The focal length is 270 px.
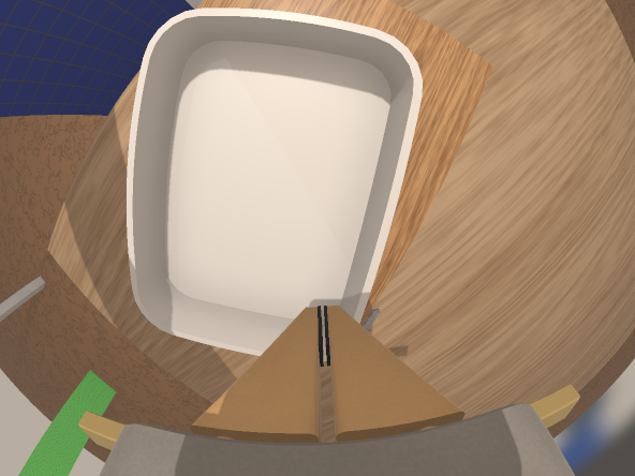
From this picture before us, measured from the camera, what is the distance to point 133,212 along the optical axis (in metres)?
0.18

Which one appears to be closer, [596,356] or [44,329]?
[596,356]

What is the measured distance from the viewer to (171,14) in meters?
0.45

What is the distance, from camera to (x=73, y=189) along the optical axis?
0.23 m

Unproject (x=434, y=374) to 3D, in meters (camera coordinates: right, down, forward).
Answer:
(0.159, 0.187, 0.318)

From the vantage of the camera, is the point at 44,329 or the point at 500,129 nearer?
the point at 500,129

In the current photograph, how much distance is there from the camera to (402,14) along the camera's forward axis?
17.8 cm

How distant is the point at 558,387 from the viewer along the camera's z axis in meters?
0.38

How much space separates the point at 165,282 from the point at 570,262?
507 mm

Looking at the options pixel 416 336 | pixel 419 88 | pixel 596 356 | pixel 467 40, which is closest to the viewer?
pixel 419 88

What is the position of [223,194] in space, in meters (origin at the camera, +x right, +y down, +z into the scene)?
(-0.083, -0.038, 0.230)

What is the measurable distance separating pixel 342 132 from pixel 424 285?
173 millimetres

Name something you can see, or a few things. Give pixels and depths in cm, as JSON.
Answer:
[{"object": "bin", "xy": [264, 169], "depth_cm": 22.4}]

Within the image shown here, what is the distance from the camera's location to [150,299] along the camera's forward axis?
21.9cm

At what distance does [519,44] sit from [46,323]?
7.736 feet

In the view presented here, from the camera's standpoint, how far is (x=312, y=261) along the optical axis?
252mm

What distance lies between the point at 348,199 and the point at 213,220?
0.400 ft

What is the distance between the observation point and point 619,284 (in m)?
0.29
